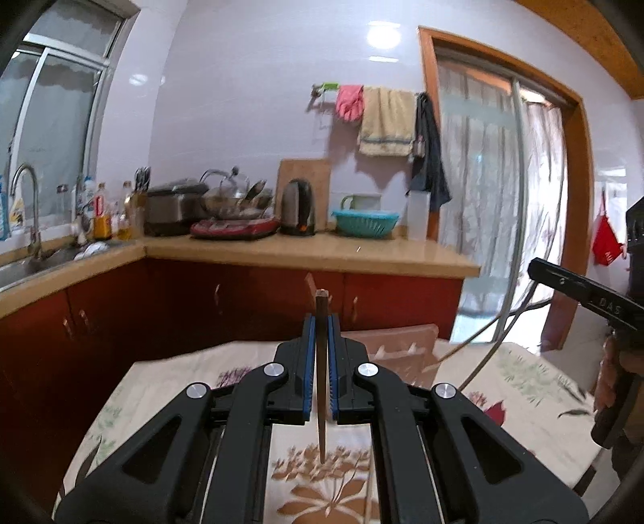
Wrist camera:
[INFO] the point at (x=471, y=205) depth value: 129.9 centimeters
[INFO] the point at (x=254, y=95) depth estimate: 109.4 centimeters
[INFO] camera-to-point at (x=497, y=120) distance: 115.4 centimeters
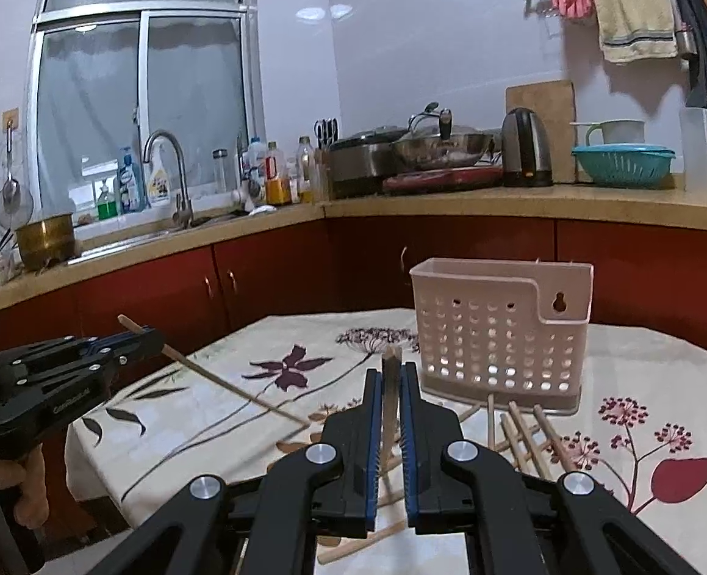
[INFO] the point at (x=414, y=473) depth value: 7.3 centimeters
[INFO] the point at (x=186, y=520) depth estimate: 5.3 centimeters
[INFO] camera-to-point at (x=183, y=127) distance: 148.4 centimeters
